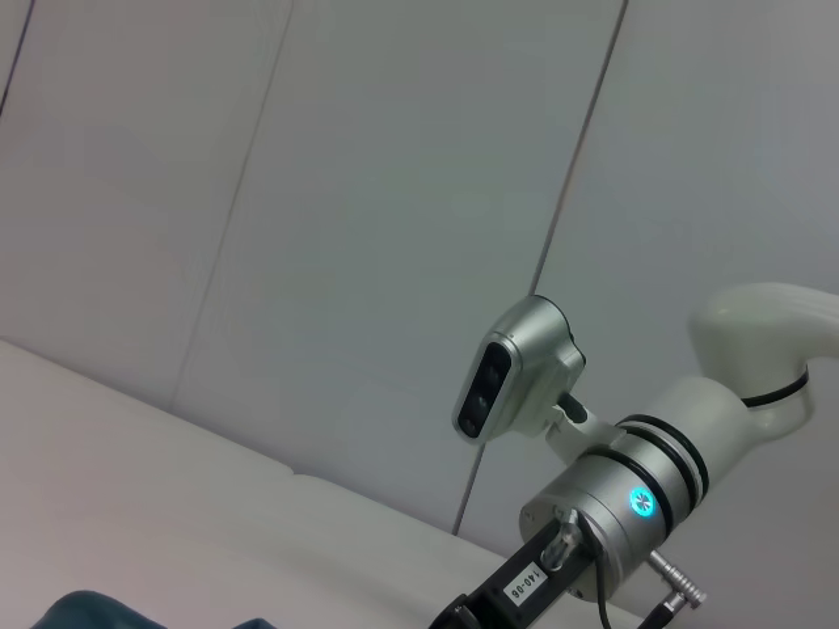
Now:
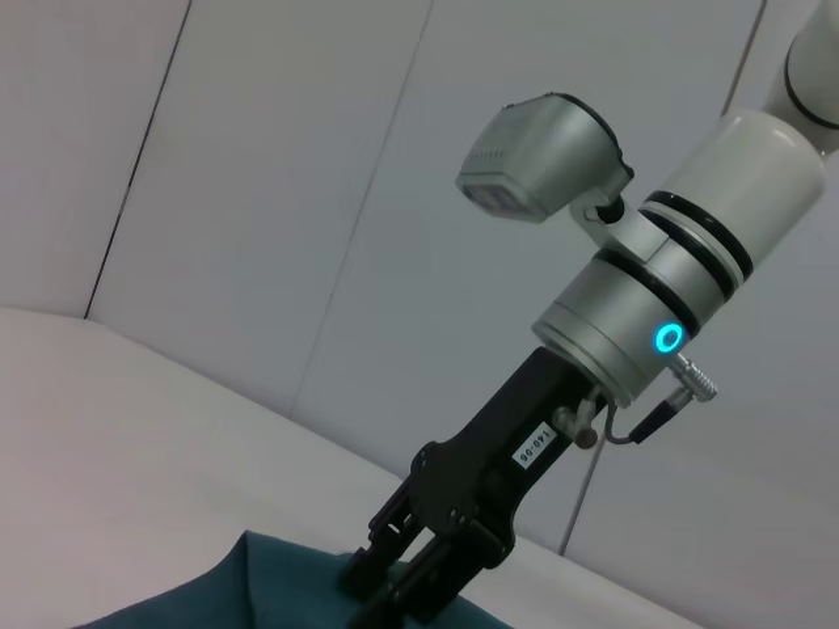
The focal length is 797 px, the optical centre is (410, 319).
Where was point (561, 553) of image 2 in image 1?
[455, 533]
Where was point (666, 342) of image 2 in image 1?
moved
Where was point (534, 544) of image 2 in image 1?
[425, 524]
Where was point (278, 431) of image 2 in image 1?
[155, 427]
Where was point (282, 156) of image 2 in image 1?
[150, 133]
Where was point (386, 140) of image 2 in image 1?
[261, 115]
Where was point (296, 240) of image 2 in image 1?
[169, 223]
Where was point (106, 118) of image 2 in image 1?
out of view
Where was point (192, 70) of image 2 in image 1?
[46, 41]
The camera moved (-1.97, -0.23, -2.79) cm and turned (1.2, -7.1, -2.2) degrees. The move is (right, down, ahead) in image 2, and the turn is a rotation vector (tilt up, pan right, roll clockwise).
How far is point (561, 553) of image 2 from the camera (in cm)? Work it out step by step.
Match in image 1: (455, 533)
Lens distortion: small
With the camera's turn undone = (455, 533) rotated by (-1.2, 7.1, 2.2) degrees = (547, 558)
Parallax in x = 547 - 561 = -14 px
Pixels from centre = 547 - 410 = 137 px
Depth = (focal length · move right - pixels from centre · move ahead) / parallax = (797 · (-1.97) - 137 · (-2.79)) / (-14) = (-1570.09 - (-382.23)) / (-14) = -1187.86 / (-14) = 84.8 cm
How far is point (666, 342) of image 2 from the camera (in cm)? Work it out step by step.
Match in image 1: it moved, so can't triangulate
Estimated depth ≈ 41.0 cm
